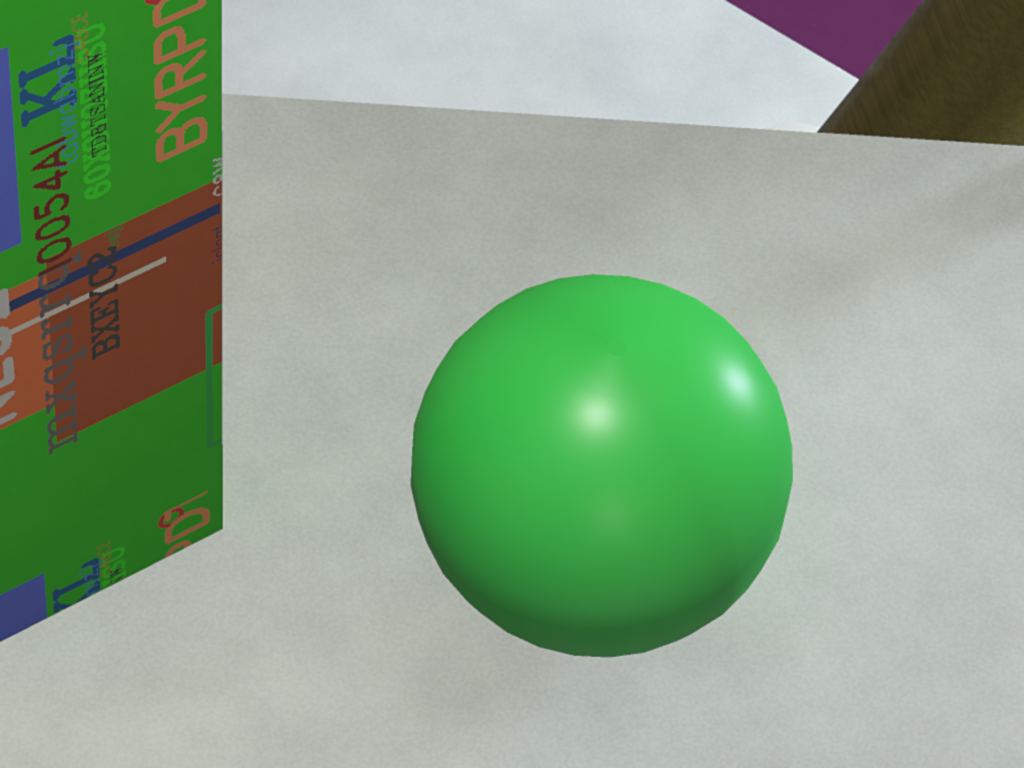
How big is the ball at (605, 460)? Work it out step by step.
Physical span ≈ 7.1 cm
Opposite edges: (466, 600), (736, 330)
Apparent span = √((736 - 466)² + (600 - 330)²) = 382 px
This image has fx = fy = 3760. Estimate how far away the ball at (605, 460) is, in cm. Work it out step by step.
Depth = focal length × physical span / apparent span = 3760 × 7.1 / 382 = 69.9 cm
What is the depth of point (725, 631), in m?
0.737
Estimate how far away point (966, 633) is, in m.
0.740
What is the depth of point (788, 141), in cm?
81.5
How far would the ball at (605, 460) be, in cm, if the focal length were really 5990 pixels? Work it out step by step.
Depth = focal length × physical span / apparent span = 5990 × 7.1 / 382 = 111.3 cm
